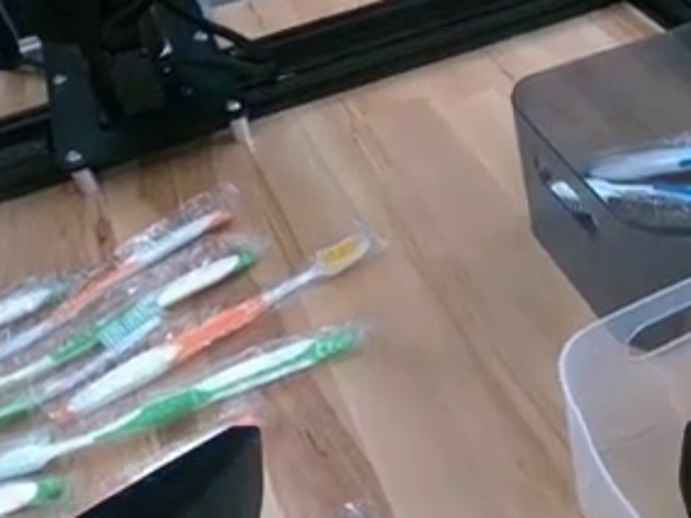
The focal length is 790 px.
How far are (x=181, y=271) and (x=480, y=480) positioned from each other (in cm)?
21.6

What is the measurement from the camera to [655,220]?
0.409 m

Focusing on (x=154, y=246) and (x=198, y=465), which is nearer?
(x=198, y=465)

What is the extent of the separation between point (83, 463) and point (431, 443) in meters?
0.163

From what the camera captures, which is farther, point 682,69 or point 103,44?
point 103,44

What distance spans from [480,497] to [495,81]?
0.319 metres

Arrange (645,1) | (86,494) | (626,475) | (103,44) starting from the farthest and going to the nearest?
(645,1) → (103,44) → (86,494) → (626,475)

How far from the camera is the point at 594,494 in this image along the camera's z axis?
27.8 cm

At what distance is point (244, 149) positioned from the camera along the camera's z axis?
1.766ft

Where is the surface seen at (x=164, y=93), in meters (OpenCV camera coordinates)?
(-0.119, -0.109, 0.542)

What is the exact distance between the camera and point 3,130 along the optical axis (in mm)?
565

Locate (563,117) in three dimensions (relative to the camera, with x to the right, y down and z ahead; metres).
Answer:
(0.123, -0.079, 0.439)

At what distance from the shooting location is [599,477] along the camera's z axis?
0.262 metres

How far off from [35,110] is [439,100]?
0.932ft

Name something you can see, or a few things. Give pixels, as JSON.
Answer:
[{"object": "clear bin", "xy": [665, 404]}]

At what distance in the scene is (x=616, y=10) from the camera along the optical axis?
0.586m

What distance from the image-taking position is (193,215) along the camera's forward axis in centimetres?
49.1

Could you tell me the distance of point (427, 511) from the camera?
0.322 m
